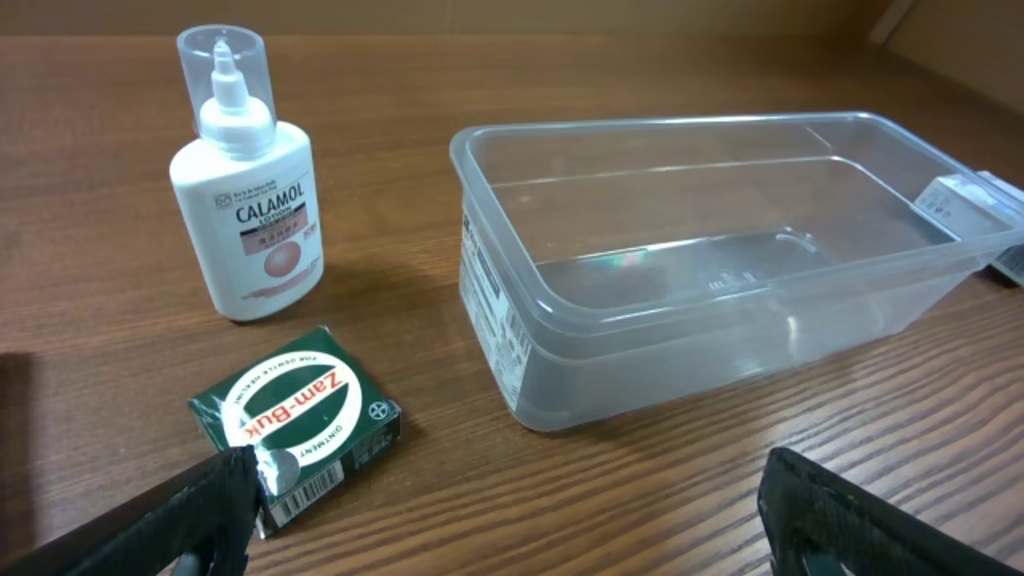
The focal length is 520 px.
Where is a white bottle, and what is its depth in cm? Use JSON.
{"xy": [244, 183], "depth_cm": 21.7}
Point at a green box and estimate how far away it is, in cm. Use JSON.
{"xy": [300, 407], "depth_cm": 21.5}
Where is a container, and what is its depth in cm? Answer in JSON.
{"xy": [698, 250], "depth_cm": 37.8}
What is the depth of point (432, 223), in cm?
35.3
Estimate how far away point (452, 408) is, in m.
0.256
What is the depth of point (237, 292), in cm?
25.5
